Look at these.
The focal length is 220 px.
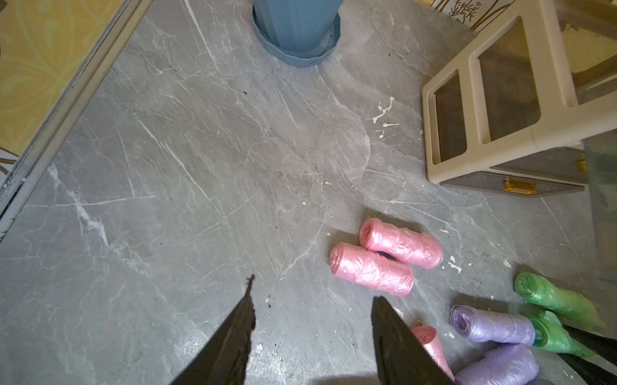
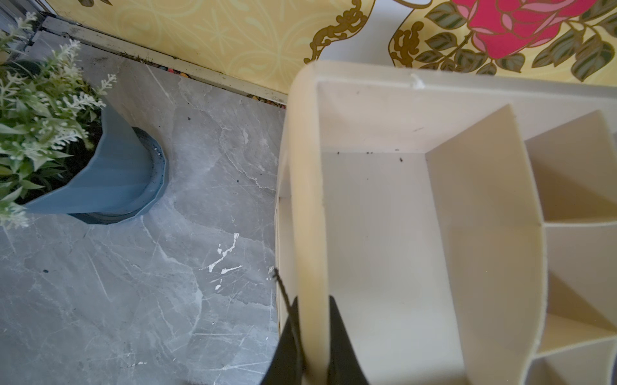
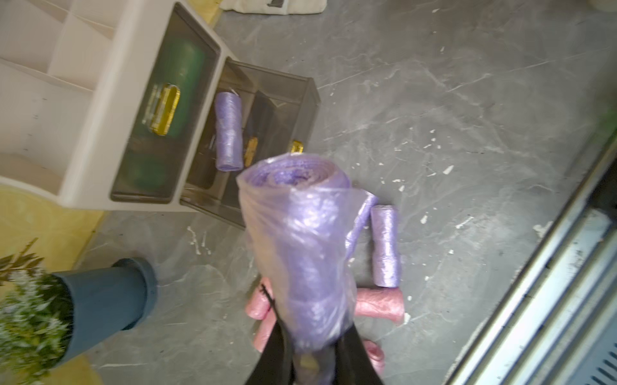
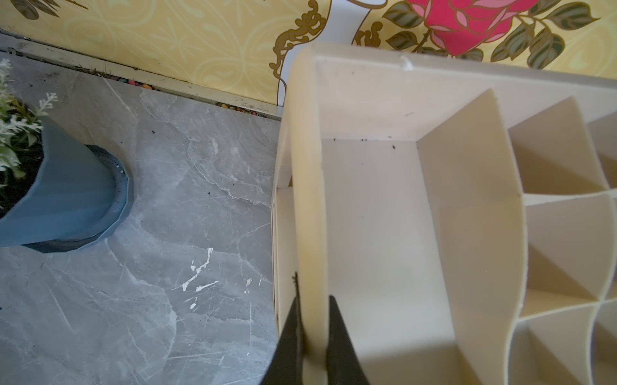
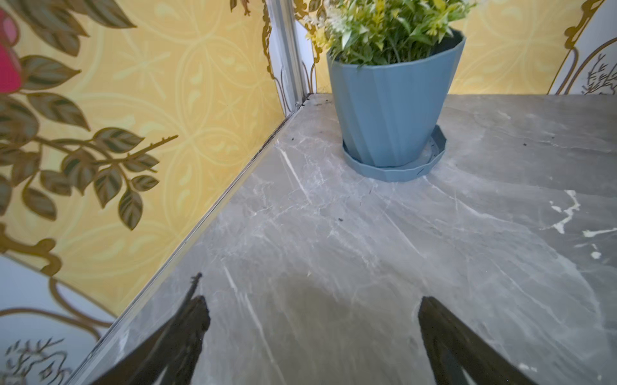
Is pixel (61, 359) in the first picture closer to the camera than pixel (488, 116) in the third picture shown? yes
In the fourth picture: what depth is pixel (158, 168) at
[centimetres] 32.1
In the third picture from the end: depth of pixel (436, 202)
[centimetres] 32.0
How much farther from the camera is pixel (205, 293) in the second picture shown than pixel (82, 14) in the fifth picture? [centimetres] 10.9
